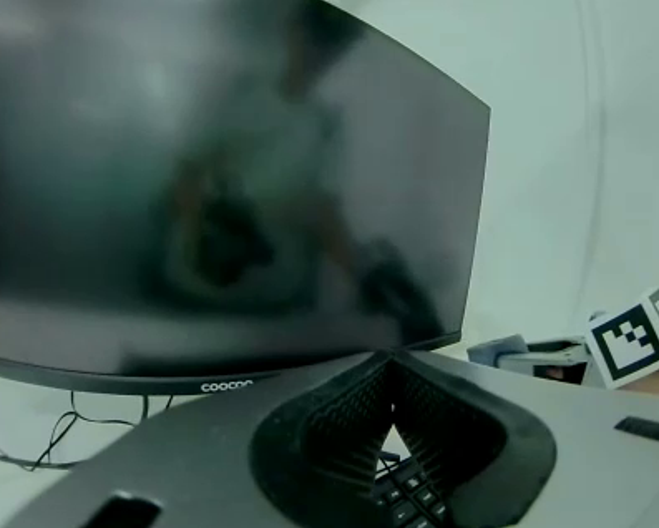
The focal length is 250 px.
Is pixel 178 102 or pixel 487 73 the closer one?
pixel 178 102

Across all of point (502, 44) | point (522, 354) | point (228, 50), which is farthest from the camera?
point (502, 44)

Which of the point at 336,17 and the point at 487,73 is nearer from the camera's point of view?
the point at 336,17

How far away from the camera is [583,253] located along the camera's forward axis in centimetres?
32.0

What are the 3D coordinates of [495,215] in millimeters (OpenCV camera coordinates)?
(398, -113, 510)

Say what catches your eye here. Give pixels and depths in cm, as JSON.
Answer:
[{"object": "screen", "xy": [190, 175], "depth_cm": 16.6}]

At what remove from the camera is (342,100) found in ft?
0.629

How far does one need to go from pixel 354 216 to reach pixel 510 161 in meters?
0.517

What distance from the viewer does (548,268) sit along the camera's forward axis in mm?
386

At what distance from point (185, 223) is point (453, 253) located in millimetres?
284

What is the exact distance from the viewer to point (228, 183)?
17.8cm

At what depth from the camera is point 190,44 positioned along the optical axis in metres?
0.137

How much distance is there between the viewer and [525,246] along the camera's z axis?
436 millimetres

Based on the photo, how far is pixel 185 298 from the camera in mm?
183

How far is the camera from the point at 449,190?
0.263 m

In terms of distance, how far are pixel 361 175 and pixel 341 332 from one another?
0.152m

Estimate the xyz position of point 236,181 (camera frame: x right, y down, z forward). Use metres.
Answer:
(-0.070, -0.059, 0.180)

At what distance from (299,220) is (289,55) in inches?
5.35
